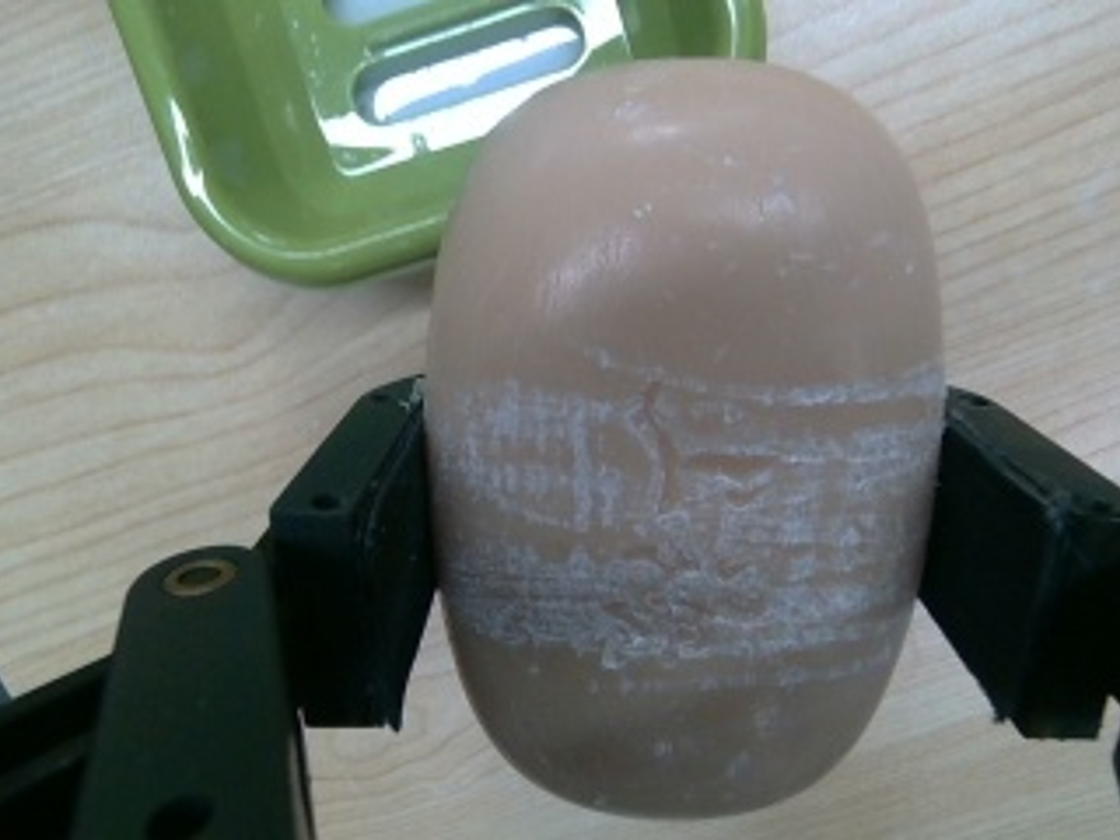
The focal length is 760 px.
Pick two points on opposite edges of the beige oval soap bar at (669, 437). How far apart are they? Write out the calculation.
True size ≈ 5.4 cm
Edges: (428, 437), (939, 437)
Size in the image = 939 - 428 = 511 px
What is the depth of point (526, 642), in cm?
8.1
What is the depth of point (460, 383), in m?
0.077
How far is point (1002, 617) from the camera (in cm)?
7.6
